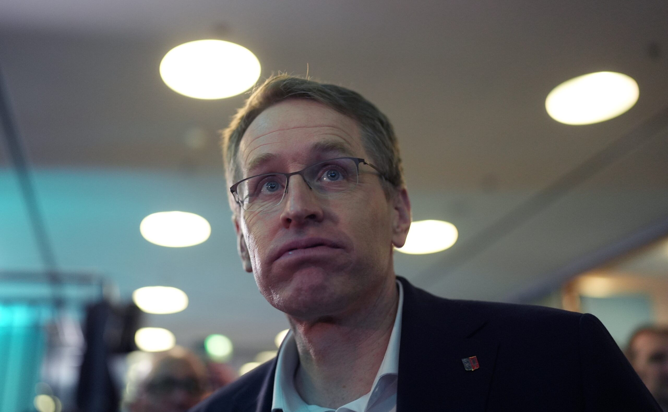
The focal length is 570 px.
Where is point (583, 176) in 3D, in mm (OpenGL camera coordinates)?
(2340, 280, -5312)

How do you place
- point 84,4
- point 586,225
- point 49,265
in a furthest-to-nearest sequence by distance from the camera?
1. point 49,265
2. point 586,225
3. point 84,4

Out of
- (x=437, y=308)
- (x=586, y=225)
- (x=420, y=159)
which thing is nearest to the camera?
(x=437, y=308)

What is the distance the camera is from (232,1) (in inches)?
122

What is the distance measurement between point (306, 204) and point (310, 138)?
0.72 ft

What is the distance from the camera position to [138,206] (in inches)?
230

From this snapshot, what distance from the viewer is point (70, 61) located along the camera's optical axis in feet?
11.8

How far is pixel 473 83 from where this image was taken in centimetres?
383

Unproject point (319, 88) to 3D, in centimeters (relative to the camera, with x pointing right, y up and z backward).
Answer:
(-4, 33, -160)

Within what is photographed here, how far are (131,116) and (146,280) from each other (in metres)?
4.71

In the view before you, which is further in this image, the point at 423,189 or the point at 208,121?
the point at 423,189

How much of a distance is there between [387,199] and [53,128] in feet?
12.0

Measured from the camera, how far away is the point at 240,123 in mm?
1712

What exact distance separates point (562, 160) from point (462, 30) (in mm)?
2154

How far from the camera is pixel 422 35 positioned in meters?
3.39

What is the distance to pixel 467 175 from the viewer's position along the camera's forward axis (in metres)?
5.20

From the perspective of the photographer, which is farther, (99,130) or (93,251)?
(93,251)

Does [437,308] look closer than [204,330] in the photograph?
Yes

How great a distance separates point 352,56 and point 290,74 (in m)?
1.94

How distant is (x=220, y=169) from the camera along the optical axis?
5152 mm

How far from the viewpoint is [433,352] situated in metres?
1.30

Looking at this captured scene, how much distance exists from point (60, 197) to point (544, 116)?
14.8 feet

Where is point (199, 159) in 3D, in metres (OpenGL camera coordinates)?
(-1.17, 0.40, -4.92)
